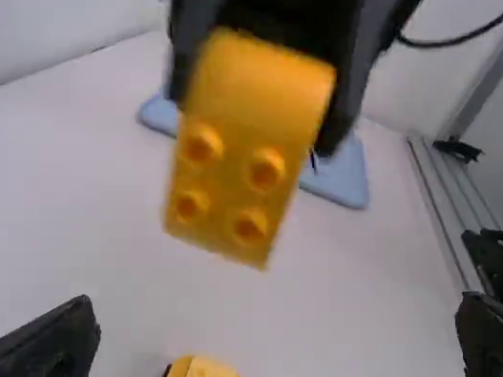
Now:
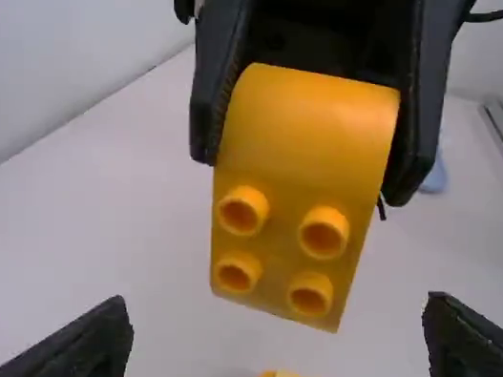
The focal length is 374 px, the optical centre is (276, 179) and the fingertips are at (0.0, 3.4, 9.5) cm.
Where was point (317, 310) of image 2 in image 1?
[252, 240]
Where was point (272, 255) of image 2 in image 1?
[221, 189]
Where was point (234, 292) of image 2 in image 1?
[185, 222]
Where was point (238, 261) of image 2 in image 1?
[193, 193]
